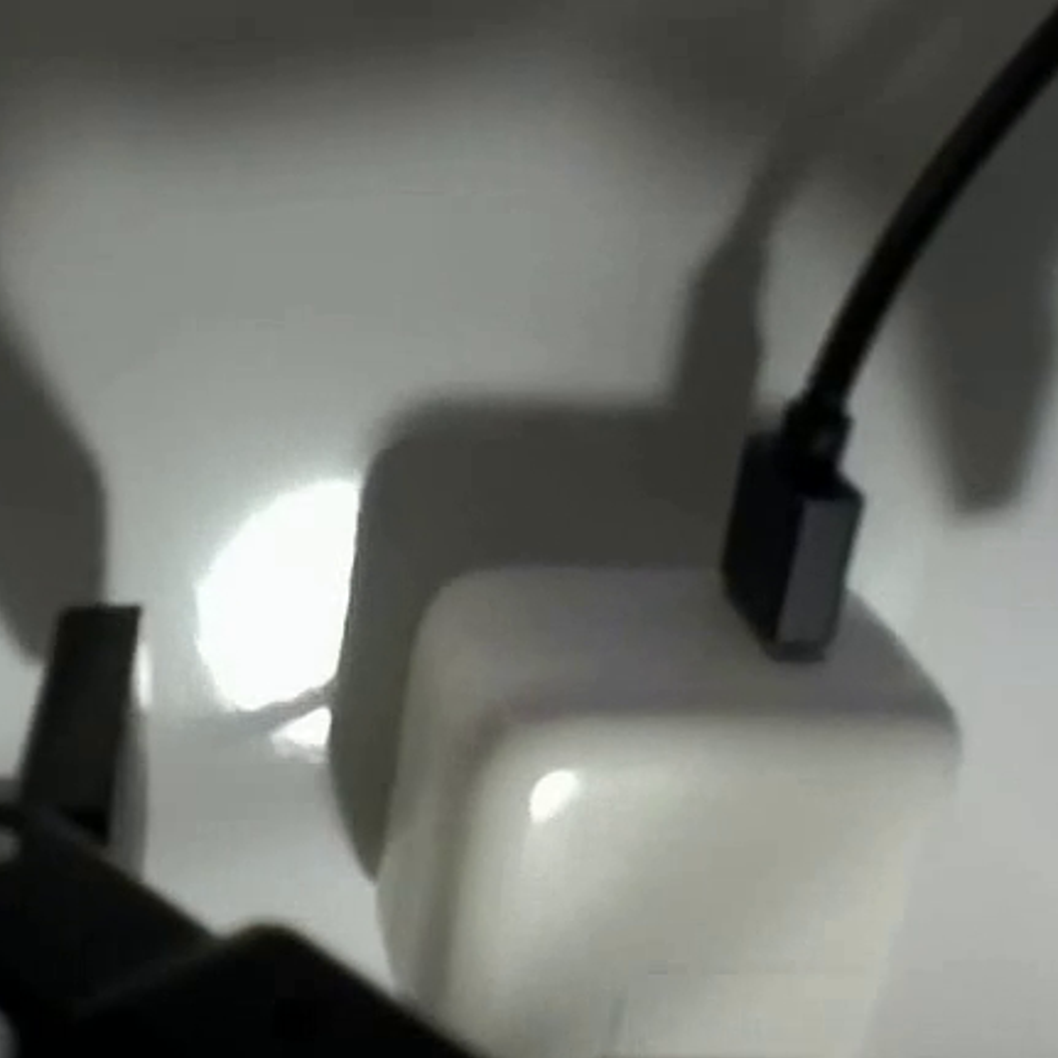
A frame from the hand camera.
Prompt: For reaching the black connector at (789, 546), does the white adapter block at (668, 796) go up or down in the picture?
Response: up

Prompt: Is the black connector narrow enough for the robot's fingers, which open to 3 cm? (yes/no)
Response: yes

